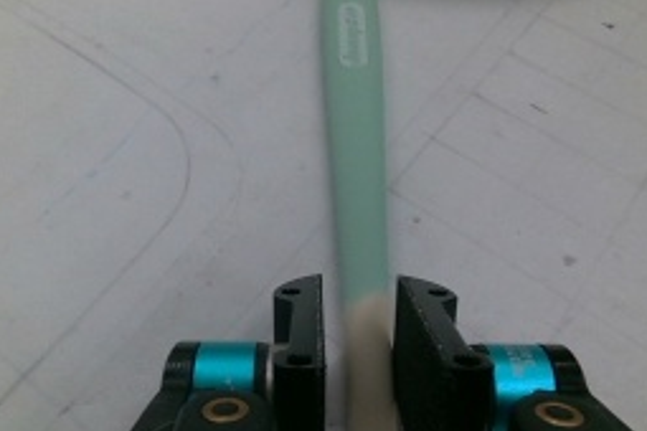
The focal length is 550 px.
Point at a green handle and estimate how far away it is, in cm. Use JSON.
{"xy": [353, 148], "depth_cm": 12.9}
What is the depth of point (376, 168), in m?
0.13
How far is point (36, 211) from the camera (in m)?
0.12
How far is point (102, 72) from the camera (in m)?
0.14
